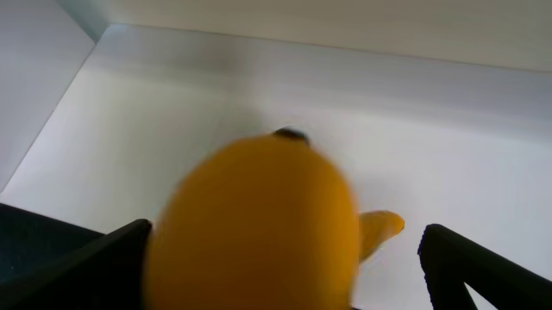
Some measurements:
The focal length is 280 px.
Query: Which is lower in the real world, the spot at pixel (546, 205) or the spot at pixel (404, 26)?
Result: The spot at pixel (546, 205).
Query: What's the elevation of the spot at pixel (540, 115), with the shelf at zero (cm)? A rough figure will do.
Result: 0 cm.
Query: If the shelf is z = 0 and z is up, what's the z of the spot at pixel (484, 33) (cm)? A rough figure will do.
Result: 3 cm.
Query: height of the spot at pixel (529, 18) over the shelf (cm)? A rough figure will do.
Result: 4 cm.
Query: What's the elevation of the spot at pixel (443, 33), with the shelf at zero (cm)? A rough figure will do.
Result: 3 cm.
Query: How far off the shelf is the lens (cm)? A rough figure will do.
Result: 19 cm.
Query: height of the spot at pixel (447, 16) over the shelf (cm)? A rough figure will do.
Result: 4 cm.
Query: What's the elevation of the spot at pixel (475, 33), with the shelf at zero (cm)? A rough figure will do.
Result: 3 cm.
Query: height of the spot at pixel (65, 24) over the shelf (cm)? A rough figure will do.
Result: 3 cm.
